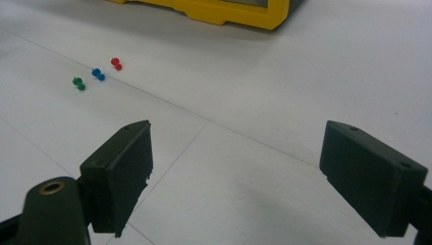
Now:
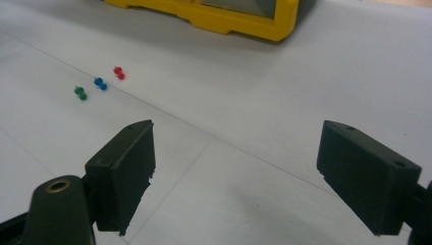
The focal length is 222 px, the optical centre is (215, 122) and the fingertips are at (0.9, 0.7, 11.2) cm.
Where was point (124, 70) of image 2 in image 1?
[121, 61]
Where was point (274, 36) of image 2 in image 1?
[268, 24]
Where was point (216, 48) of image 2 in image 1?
[211, 38]
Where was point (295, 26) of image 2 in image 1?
[289, 14]
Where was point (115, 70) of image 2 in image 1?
[113, 62]
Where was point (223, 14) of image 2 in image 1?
[218, 5]
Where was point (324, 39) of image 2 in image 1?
[318, 26]
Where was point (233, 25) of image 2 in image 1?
[228, 15]
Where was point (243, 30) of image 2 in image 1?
[237, 20]
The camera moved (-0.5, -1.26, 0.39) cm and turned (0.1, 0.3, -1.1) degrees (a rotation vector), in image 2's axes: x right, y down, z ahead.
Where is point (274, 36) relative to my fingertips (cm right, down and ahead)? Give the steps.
Match in image 1: (268, 24)
Lens distortion: small
With the camera's turn undone = (268, 24) rotated by (-0.1, -0.3, 1.1) degrees = (269, 26)
Parallax in y = 26 − 36 = -10 px
Pixels from centre = 26 − 122 = -96 px
Depth = (focal length × move down − pixels from centre × move ahead) / parallax = (222 × (-1.26) − (-96) × 0.39) / (-10) = (-279.72 − (-37.44)) / (-10) = -242.28 / (-10) = 24.2 cm
Right of the camera = (x − centre x) × depth / focal length = (274 − 215) × 24.2 / 222 = 6.4 cm
Down from the camera = (y − centre y) × depth / focal length = (36 − 122) × 24.2 / 222 = -9.4 cm
From the fingertips = (right, down, depth) − fingertips = (6.4, -9.4, 24.2) − (0.9, 0.7, 11.2) = (5.5, -10.1, 13.0) cm
If I closed now, would that point be between the fingertips? no
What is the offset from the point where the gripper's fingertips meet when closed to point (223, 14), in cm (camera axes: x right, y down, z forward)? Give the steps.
Match in image 1: (218, 5)
Lens distortion: small
With the camera's turn undone = (218, 5) rotated by (-0.1, -0.3, 1.1) degrees = (219, 6)
Parallax in y = 6 − 14 = -8 px, too small to triangulate
Depth by eye ≈ 25.9 cm
Right of the camera = (x − centre x) × depth / focal length = (223 − 215) × 25.9 / 222 = 0.9 cm
Down from the camera = (y − centre y) × depth / focal length = (14 − 122) × 25.9 / 222 = -12.6 cm
From the fingertips = (right, down, depth) − fingertips = (0.9, -12.6, 25.9) − (0.9, 0.7, 11.2) = (0.0, -13.3, 14.7) cm
If I closed now, would that point be between the fingertips? no
